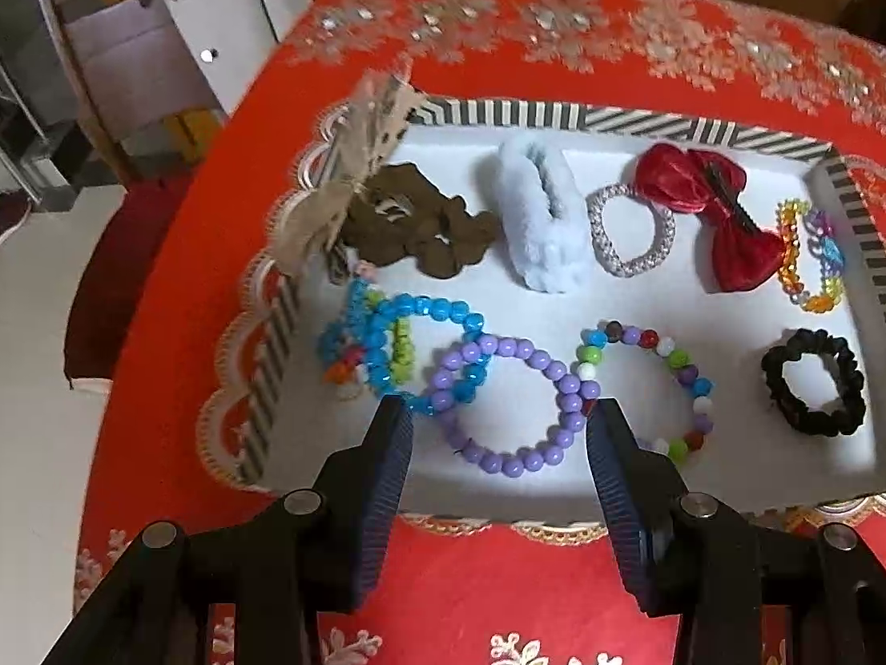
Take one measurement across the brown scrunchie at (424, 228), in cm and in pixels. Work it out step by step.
Real span ≈ 6.9 cm
Edges: (358, 194), (473, 264)
Span in pixels = √((473 - 358)² + (264 - 194)²) = 135 px
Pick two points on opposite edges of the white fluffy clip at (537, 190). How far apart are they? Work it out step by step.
Real span ≈ 8.9 cm
Edges: (523, 131), (563, 293)
Span in pixels = √((563 - 523)² + (293 - 131)²) = 167 px
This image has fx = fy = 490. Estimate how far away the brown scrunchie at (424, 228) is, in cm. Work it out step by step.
Distance = focal length · real span / span in pixels = 490 · 6.9 / 135 = 25.0 cm
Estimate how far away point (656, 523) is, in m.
0.074
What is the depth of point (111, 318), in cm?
59.8
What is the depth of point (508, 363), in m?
0.236
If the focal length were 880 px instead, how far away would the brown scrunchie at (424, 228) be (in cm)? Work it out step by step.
Distance = focal length · real span / span in pixels = 880 · 6.9 / 135 = 45.0 cm
